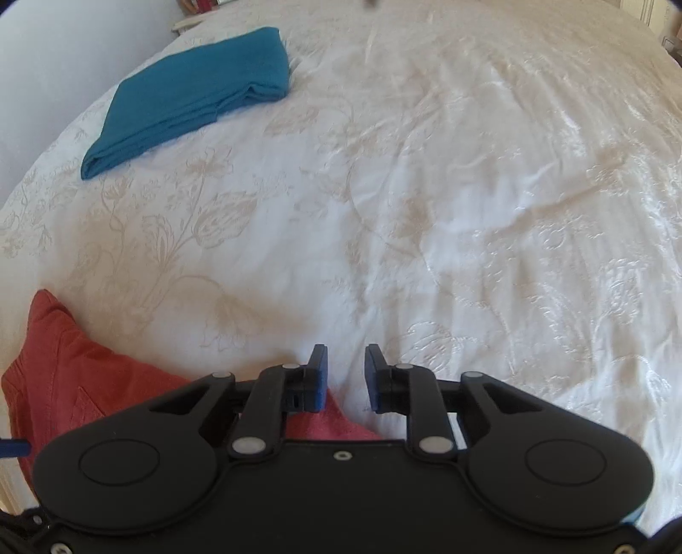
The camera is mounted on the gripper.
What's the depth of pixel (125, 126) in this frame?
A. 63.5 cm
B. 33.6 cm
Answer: B
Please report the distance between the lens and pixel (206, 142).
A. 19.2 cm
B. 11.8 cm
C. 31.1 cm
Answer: C
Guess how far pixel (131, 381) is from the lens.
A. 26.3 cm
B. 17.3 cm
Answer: B
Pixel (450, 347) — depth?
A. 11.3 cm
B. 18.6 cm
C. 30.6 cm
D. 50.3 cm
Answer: B
